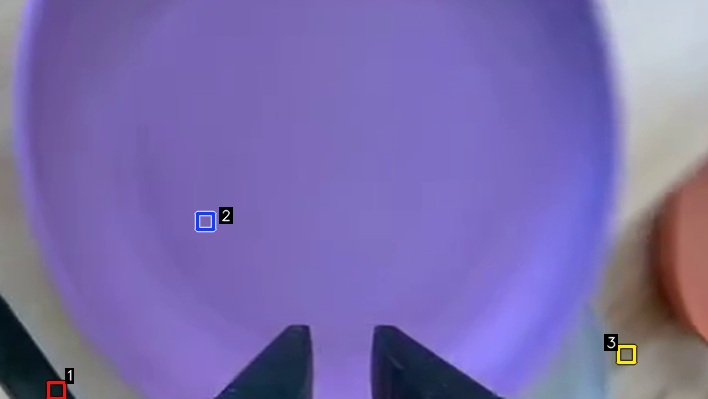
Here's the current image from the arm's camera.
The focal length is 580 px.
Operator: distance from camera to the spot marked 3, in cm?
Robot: around 48.5 cm
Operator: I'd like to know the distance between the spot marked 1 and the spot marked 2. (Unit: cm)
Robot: around 6.5 cm
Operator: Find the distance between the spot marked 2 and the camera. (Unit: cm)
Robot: around 17.4 cm
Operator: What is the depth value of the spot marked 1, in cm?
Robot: around 12.7 cm
